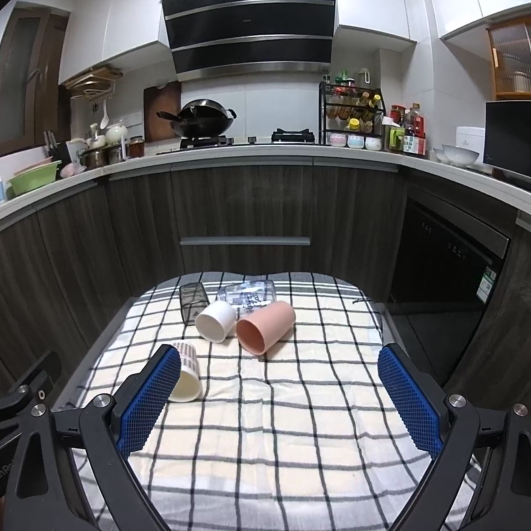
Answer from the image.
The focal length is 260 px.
**Question:** width of the pink cup at (262,328)?
**Answer:** 0.067 metres.

**Question:** Work out how far the white cup at (215,322) is from the camera's viewpoint.
**Answer:** 0.458 metres.

**Question:** Measure the pink cup at (262,328) to the black-and-white checked cloth at (294,437), straight line.
**Answer:** 0.189 metres.

**Question:** How long would the pink cup at (262,328) be if I held it up to a ruler?
**Answer:** 0.119 metres.

